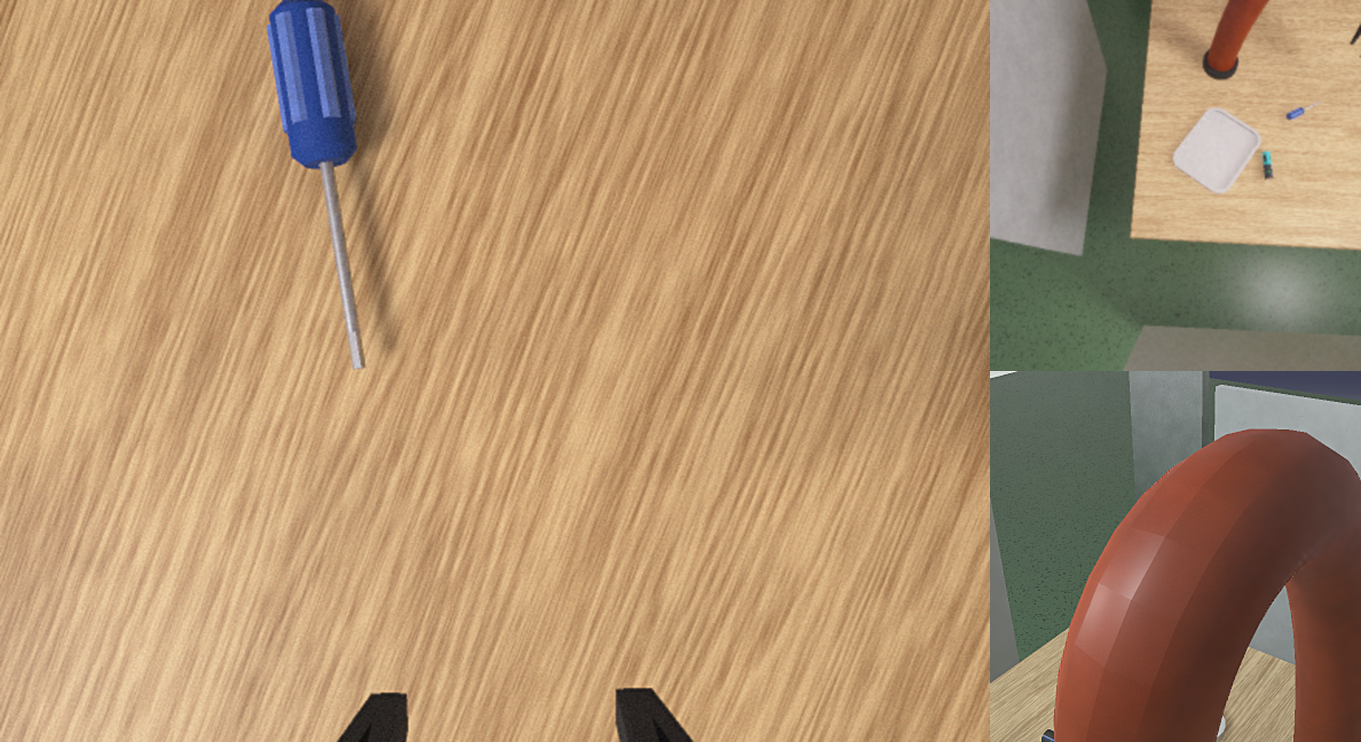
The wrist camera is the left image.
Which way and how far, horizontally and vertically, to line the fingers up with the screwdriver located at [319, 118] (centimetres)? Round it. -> Shift it 5 centimetres to the left and 10 centimetres up.
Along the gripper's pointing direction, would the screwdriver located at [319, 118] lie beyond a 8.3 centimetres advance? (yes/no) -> Yes.
